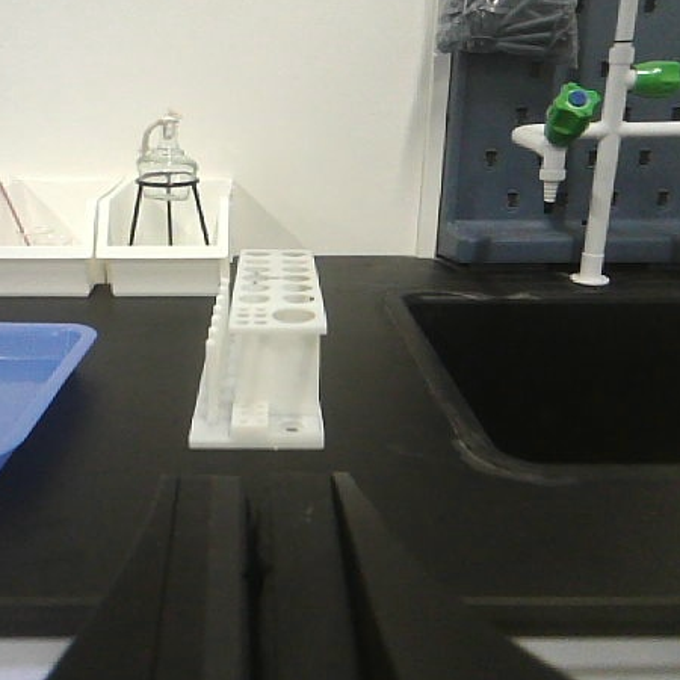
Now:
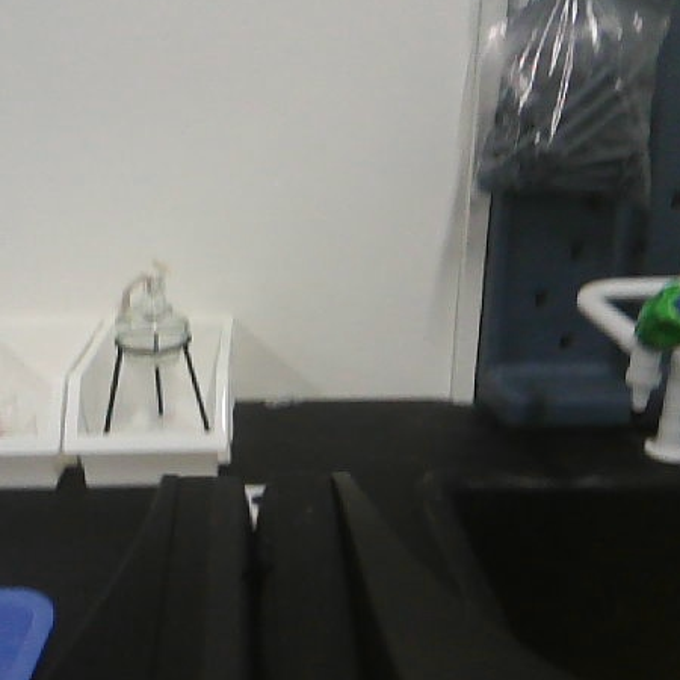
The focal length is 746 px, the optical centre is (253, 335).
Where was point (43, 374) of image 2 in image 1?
[71, 226]
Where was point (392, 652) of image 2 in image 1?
on the gripper
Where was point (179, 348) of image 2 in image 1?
[188, 185]
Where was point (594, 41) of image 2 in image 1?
out of view
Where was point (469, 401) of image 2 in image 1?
[431, 255]
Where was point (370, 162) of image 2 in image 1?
[350, 40]
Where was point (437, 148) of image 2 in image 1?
[405, 29]
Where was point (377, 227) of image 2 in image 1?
[355, 98]
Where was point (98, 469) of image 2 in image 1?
[123, 276]
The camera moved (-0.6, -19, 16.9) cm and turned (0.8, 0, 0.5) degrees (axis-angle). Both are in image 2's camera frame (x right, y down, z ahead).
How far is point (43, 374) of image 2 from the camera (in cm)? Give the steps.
Same point in image 1: (71, 226)
Lens distortion: small
Without the rotation = (71, 226) rotated by (-0.8, 0, -0.5) degrees = (70, 238)
Shift in y = 238 − 374 = -136 px
Pixels from centre = 238 − 335 = -97 px
Depth = (focal length × move down − pixels from centre × move ahead) / shift = (746 × (-19) − (-97) × 16.9) / (-136) = (-14174 − (-1639.3)) / (-136) = -12534.7 / (-136) = 92.2 cm
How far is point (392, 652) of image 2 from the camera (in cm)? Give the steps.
Same point in image 1: it moves with the camera, so can't triangulate
Depth ≈ 7.2 cm
